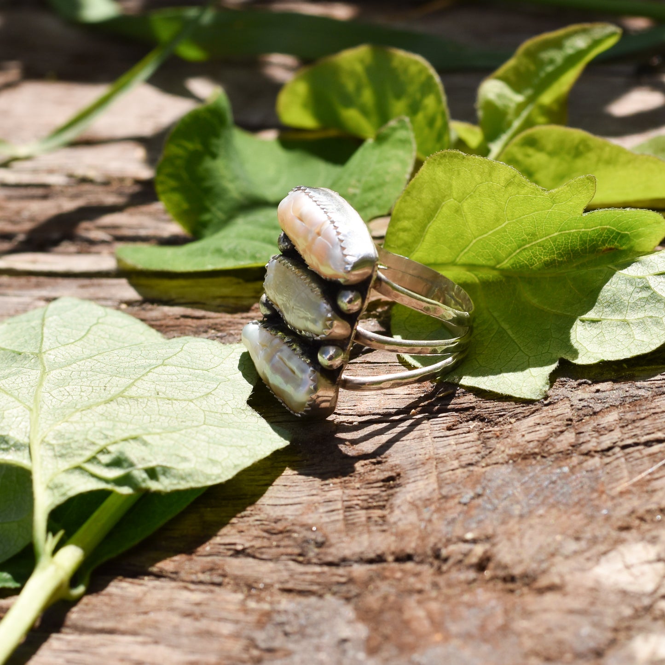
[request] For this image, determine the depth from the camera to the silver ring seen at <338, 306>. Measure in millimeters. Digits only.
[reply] 137
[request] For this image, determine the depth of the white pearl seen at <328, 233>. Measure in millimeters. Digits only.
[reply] 136
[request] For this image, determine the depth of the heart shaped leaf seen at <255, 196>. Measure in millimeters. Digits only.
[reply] 180
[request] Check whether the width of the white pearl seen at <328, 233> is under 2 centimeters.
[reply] yes
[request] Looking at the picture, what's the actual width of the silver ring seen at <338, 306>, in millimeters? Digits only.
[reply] 24
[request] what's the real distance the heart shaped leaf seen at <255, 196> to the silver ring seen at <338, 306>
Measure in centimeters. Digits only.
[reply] 4.9
